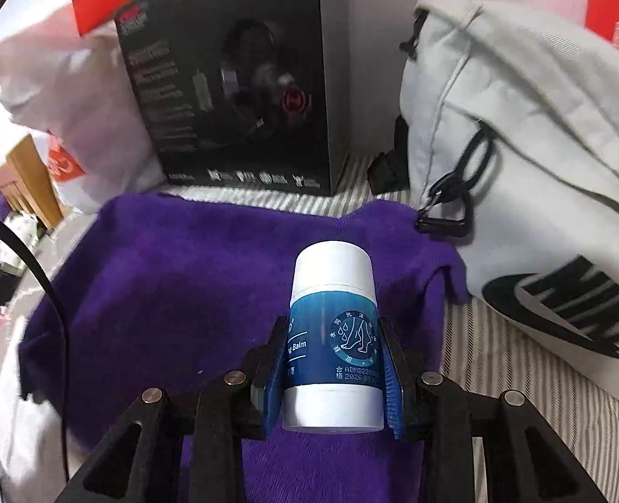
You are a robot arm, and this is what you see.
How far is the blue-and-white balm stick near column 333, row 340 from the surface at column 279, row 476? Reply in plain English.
As the crow flies, the blue-and-white balm stick near column 333, row 340 to the surface at column 279, row 476 is 99 mm.
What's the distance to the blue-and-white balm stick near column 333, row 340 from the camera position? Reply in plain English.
The camera's distance to the blue-and-white balm stick near column 333, row 340 comes out to 90 mm.
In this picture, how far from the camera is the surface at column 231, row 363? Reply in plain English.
The camera's distance to the surface at column 231, row 363 comes out to 163 mm.
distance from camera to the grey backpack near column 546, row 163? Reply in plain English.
Relative to the camera, the grey backpack near column 546, row 163 sits at a depth of 94 mm.
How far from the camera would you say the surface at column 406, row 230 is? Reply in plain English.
The surface at column 406, row 230 is at a depth of 169 mm.
